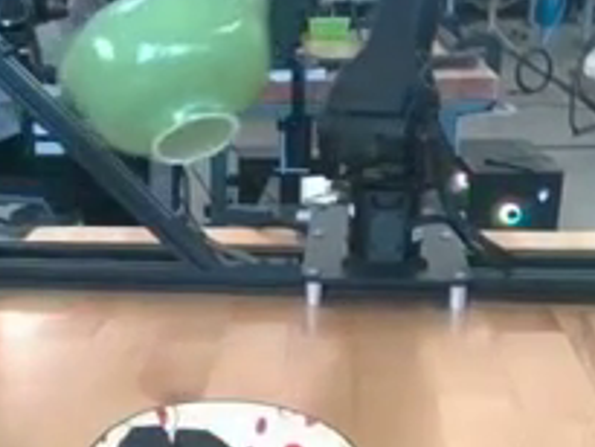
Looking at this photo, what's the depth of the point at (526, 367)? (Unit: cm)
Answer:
Close to 73.2 cm.
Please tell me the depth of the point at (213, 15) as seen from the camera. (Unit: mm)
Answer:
Approximately 507 mm.
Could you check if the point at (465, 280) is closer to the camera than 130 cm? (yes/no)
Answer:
yes
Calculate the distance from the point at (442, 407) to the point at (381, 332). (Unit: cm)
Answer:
It comes to 13.6 cm.
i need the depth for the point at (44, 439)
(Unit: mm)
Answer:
Somewhere near 614 mm.
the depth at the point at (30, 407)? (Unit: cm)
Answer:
66.2 cm or so.
